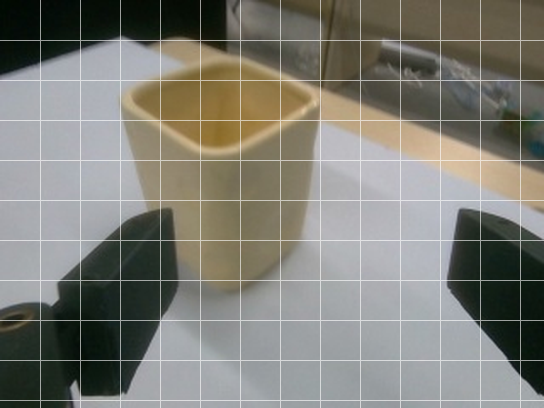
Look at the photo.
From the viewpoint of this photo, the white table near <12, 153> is 31.7 cm away.
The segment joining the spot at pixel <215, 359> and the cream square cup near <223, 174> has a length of 10.6 cm.
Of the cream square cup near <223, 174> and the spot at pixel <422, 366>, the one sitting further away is the spot at pixel <422, 366>.
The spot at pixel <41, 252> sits 24.6 cm from the camera.
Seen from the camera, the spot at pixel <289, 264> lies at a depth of 24.9 cm.
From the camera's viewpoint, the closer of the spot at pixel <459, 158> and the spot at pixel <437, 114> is the spot at pixel <459, 158>.
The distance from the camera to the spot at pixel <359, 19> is 151.2 cm.
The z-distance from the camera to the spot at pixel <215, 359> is 20.1 cm.
